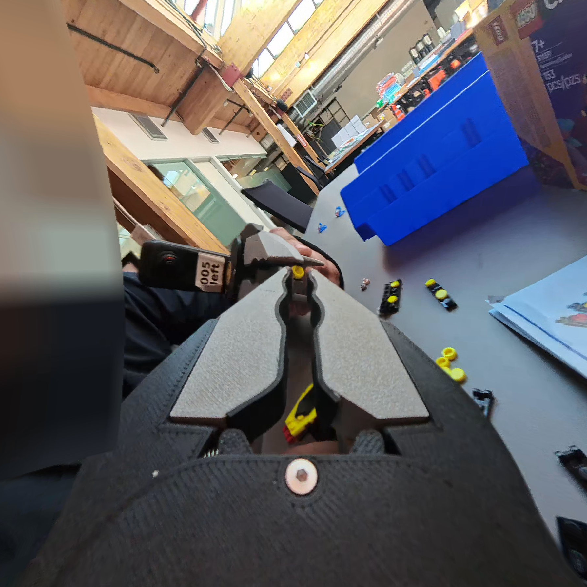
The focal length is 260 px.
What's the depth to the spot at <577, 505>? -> 9 centimeters, roughly.
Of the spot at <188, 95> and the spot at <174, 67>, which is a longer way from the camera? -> It's the spot at <188, 95>.
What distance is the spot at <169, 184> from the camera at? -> It's roughly 404 centimeters from the lens.
